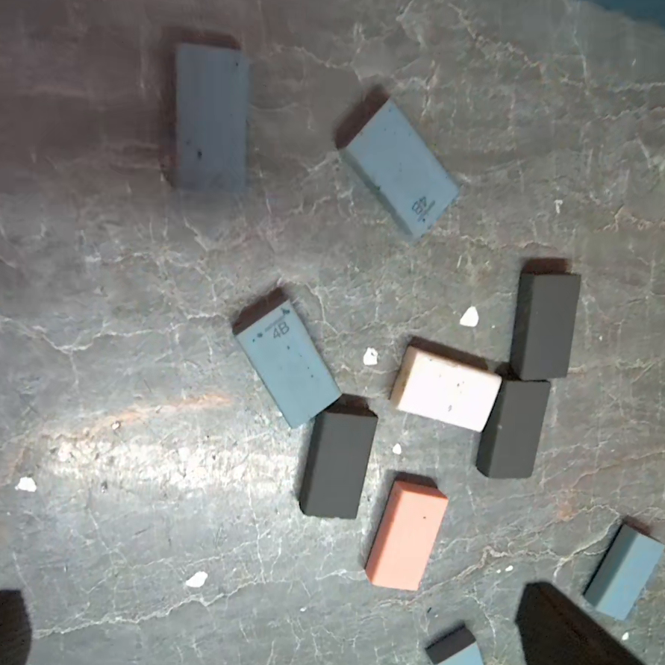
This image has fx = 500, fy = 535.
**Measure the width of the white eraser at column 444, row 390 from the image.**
1.0 inches

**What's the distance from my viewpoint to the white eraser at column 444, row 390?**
8.5 inches

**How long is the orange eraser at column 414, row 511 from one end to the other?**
1.9 inches

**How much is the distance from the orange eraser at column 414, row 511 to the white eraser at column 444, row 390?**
2.1 inches

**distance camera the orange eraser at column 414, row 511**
8.8 inches

